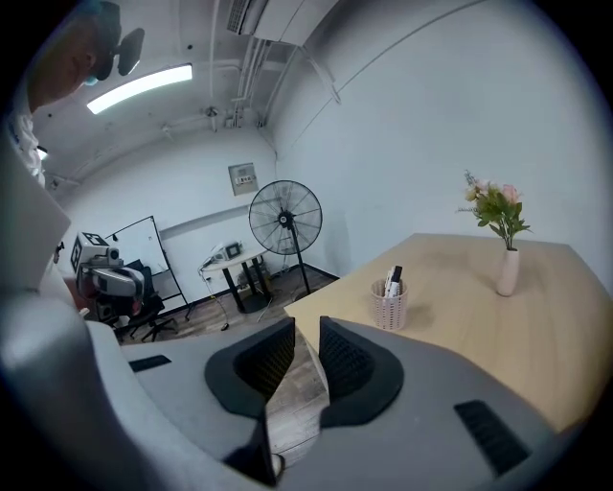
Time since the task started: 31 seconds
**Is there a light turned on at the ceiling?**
Yes, there is.

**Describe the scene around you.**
I see a white-walled room through a wide fisheye view, with dark gripper jaws in the foreground. On the right is a light wooden table holding a small woven basket with a few items in it and a vase of flowers. Further back are a large black fan, a small table with some equipment, a whiteboard and an office chair, and part of a person's face shows at the upper left.

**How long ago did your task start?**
The task started 31 seconds ago.

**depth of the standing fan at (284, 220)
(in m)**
1.53

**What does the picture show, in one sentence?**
It shows a gripper's wide-angle view of a workroom, with a wooden table carrying a basket and a flower vase, and a large fan behind it.

